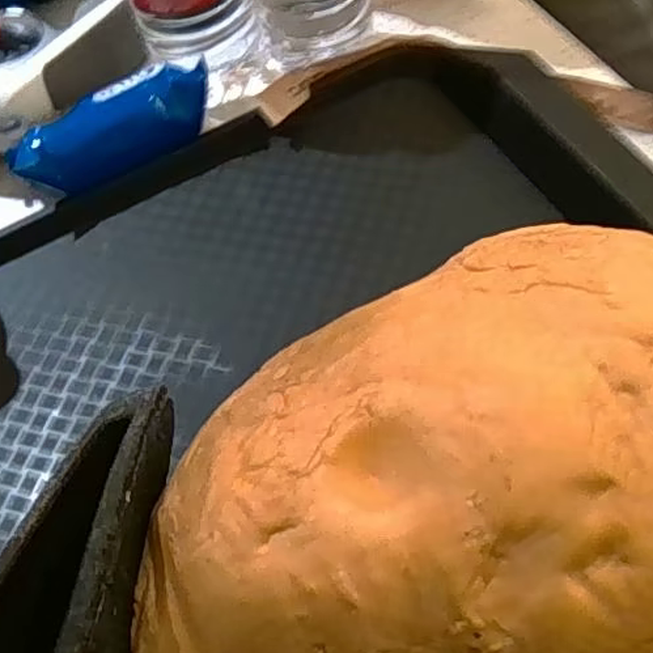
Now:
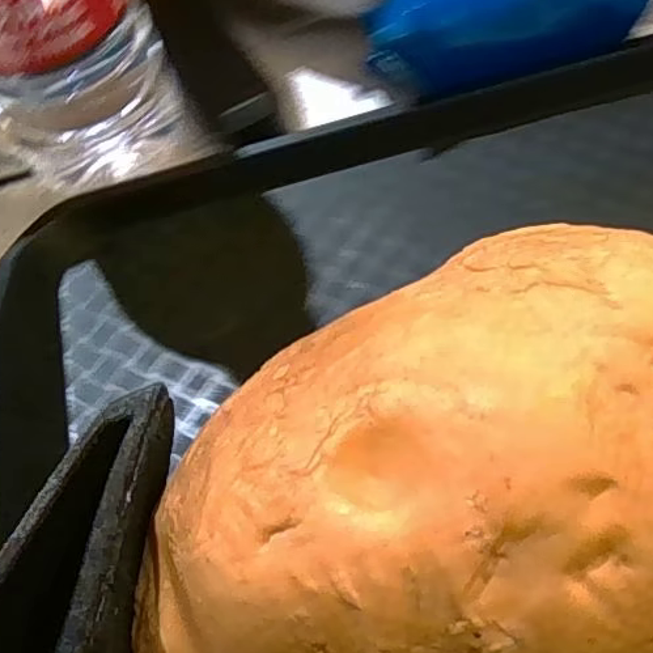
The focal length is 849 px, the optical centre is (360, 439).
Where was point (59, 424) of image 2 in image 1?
out of view
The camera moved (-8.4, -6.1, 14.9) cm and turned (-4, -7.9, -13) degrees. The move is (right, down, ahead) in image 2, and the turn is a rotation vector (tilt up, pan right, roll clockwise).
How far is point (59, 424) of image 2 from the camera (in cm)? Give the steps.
In image 1: out of view, so can't triangulate
Estimated depth ≈ 28.3 cm
